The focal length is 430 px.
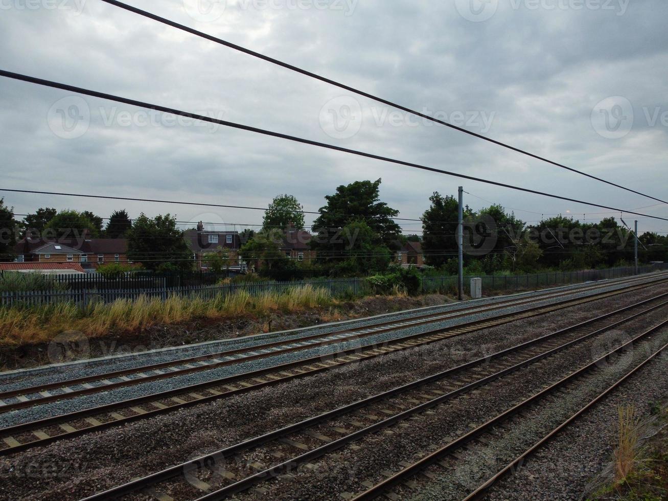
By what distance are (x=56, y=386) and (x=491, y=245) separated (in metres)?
51.7

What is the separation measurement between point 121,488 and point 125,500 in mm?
153

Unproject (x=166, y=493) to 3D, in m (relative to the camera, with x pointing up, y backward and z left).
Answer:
(-2.91, -5.18, 2.00)

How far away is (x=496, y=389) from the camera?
30.4 ft

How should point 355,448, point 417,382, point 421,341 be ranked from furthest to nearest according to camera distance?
1. point 421,341
2. point 417,382
3. point 355,448

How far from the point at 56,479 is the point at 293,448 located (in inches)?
120

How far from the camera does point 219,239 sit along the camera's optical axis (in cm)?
7206

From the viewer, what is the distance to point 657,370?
11.2 meters

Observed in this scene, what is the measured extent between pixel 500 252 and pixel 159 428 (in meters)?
52.2

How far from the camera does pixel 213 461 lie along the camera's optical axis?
5895 mm

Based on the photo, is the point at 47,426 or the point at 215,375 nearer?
the point at 47,426

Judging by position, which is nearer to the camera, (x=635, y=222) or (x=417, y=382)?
(x=417, y=382)

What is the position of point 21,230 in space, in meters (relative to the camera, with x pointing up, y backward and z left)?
(2.37, -52.19, 37.73)

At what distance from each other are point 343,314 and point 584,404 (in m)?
13.9

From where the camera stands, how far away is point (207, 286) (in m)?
20.0

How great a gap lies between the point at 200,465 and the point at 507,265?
49247 mm

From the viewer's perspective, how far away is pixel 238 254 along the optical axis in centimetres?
4062

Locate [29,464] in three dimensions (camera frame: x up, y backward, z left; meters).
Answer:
(-2.87, -5.80, 4.08)

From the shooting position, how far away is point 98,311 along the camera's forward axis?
15.4 m

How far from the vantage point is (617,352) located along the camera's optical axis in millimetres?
12914

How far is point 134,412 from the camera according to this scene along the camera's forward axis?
25.3 feet

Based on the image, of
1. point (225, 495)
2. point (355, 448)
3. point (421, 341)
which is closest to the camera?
point (225, 495)

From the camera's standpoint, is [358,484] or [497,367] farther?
[497,367]
